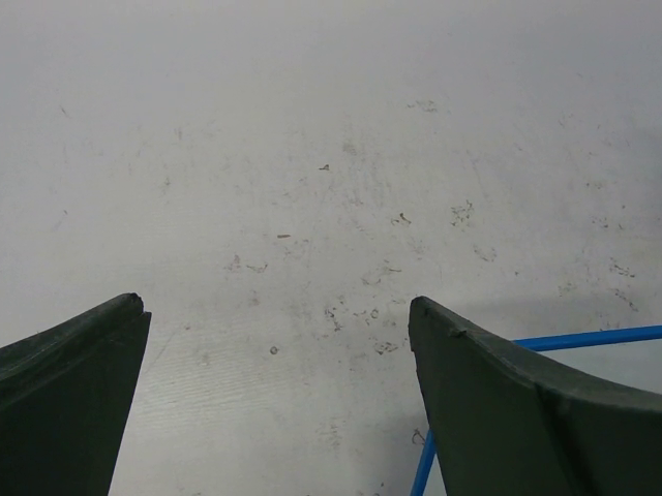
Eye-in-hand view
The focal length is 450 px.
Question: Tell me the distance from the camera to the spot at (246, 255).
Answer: Approximately 411 millimetres.

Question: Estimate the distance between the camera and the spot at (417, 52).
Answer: It's about 572 millimetres away.

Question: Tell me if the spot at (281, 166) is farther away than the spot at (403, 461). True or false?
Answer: True

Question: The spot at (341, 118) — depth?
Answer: The spot at (341, 118) sits about 503 millimetres away.

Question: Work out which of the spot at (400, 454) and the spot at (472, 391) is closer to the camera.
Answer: The spot at (472, 391).

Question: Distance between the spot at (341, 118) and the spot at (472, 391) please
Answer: 441 millimetres

